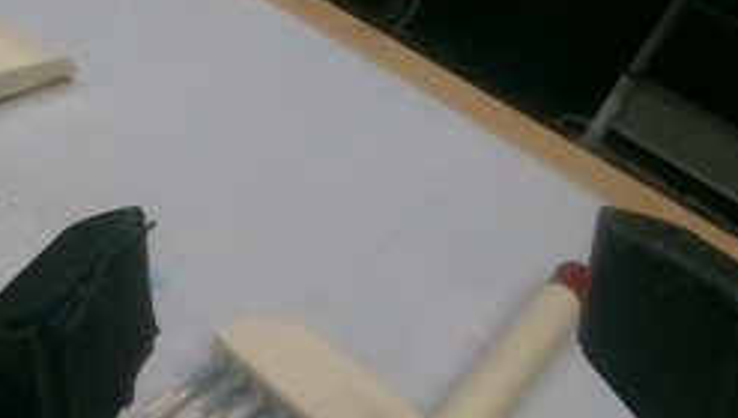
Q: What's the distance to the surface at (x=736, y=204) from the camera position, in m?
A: Roughly 1.627 metres from the viewpoint.
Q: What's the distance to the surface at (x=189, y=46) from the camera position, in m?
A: Roughly 0.414 metres from the viewpoint.
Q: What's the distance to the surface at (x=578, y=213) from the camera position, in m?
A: Roughly 0.403 metres from the viewpoint.
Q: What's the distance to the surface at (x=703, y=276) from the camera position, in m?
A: Roughly 0.079 metres from the viewpoint.
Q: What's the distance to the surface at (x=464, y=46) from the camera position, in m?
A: Roughly 2.046 metres from the viewpoint.
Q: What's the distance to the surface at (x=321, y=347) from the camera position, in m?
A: Roughly 0.226 metres from the viewpoint.
